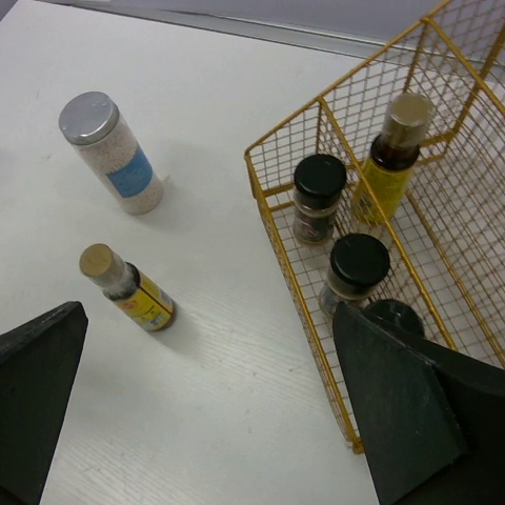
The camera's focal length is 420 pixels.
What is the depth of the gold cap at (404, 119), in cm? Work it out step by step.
Actual size ≈ 2.7 cm
Opposite edges: (386, 113), (426, 127)
Apparent size = √((426 - 386)² + (127 - 113)²) = 42 px
Depth = focal length × actual size / apparent size = 420 × 2.7 / 42 = 27.0 cm
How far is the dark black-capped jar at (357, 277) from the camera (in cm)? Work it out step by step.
Actual size ≈ 3.4 cm
Opposite edges: (328, 269), (378, 283)
Apparent size = √((378 - 328)² + (283 - 269)²) = 52 px
Depth = focal length × actual size / apparent size = 420 × 3.4 / 52 = 27.5 cm
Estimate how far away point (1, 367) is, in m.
0.09
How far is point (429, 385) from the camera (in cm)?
8.1
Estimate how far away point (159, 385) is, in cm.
42.2
